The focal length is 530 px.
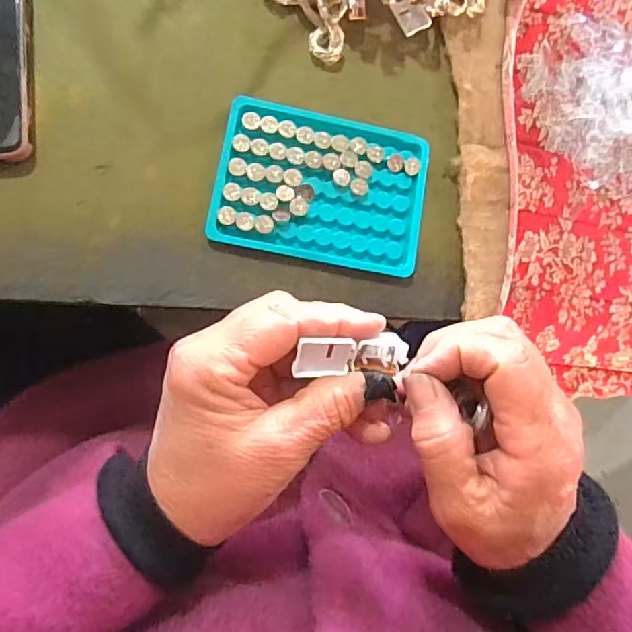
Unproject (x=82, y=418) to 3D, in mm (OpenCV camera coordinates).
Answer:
(-184, 79, 428)

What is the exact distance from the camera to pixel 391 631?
26.7 centimetres

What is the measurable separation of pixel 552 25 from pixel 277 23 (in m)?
0.20

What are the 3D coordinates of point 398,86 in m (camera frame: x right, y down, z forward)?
(0.057, -0.159, 0.354)

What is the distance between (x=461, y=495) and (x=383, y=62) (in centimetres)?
27.7

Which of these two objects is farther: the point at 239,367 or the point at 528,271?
the point at 528,271

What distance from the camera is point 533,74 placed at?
1.177 feet

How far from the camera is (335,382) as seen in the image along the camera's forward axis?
0.795 feet

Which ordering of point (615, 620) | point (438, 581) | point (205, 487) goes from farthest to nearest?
point (438, 581), point (615, 620), point (205, 487)

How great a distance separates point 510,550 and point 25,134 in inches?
13.15

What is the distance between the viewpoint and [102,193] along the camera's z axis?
12.58 inches

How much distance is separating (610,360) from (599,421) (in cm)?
80.0

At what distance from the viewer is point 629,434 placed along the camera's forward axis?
1.08 metres

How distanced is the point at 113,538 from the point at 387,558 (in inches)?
6.32

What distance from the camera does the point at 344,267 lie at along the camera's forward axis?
0.34 metres

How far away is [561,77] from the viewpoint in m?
0.36

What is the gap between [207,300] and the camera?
320 millimetres

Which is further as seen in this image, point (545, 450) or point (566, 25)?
point (566, 25)

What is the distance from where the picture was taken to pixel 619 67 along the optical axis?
14.37 inches

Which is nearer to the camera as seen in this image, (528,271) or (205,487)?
(205,487)

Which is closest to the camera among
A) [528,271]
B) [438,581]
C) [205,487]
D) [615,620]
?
[205,487]

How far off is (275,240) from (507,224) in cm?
15.1

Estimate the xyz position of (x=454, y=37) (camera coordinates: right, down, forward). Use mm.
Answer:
(96, -193, 353)
